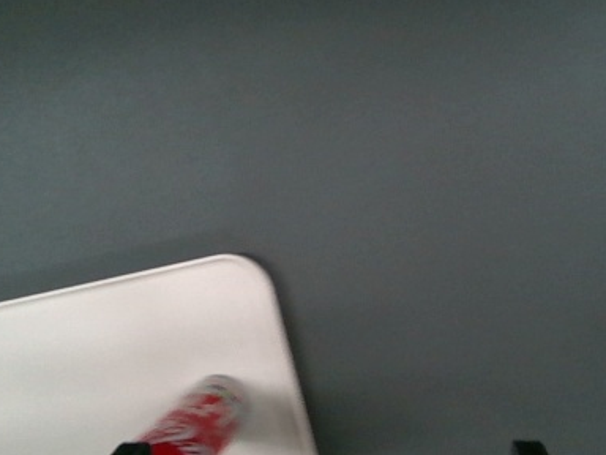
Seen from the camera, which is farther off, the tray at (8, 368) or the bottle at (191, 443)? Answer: the tray
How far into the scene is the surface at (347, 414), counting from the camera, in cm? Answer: 46.9 centimeters
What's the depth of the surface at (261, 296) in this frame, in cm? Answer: 46.9 centimeters
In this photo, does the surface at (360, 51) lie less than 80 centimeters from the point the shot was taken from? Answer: yes
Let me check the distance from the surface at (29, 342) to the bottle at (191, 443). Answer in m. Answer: 0.200 meters
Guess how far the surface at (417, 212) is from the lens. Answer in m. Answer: 0.438 meters
